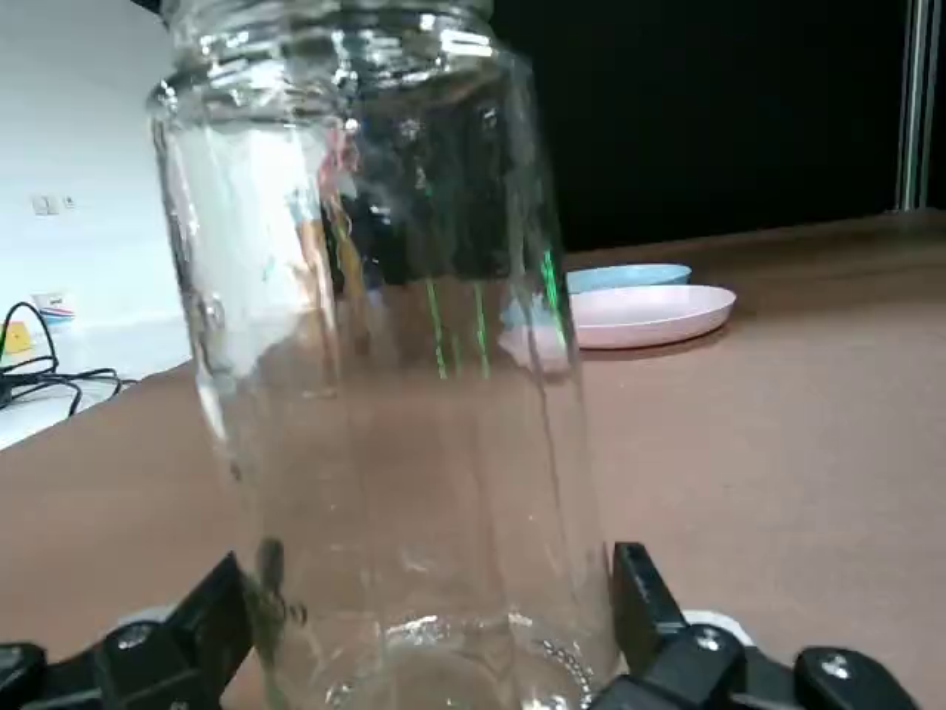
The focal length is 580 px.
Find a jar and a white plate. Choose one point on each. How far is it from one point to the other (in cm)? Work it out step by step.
Jar: pixel (356, 184), depth ≈ 9.7 cm
White plate: pixel (658, 306), depth ≈ 54.7 cm
Gap in the image plane ≈ 19.6 cm
Depth gap = 54.7 − 9.7 = 45.0 cm
Distance = √(gap in the image plane² + depth gap²) = √(19.6² + 45.0²) = 49.1 cm
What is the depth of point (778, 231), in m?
1.11
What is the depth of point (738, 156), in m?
1.14
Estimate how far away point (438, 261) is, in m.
0.10
